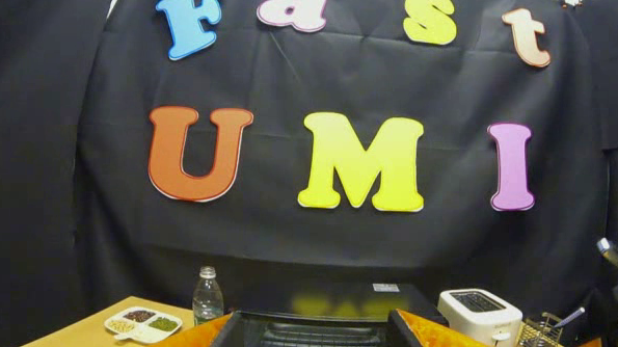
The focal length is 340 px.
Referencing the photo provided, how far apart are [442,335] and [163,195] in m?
0.88

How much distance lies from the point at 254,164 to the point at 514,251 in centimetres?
79.0

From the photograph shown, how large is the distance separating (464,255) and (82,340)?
0.95 metres

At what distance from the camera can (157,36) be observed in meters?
0.92

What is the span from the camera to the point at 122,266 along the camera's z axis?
84.1cm

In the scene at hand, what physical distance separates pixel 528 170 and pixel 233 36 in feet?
3.29

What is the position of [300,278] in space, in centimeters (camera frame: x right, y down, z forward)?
(-2.3, 31.2, 82.6)

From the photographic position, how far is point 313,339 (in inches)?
22.60

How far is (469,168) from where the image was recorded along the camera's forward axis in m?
0.84

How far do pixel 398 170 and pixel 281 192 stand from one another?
1.043ft

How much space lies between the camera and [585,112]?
80.3cm

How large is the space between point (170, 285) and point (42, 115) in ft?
2.18

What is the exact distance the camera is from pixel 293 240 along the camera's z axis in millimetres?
843

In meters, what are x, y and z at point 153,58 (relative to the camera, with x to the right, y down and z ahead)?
(-0.495, -0.409, 0.908)

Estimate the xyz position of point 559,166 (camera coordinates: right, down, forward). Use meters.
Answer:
(0.766, -0.024, 0.808)

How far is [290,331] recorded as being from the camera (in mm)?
591

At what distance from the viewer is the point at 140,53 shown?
905mm

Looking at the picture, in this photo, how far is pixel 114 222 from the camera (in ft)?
2.77
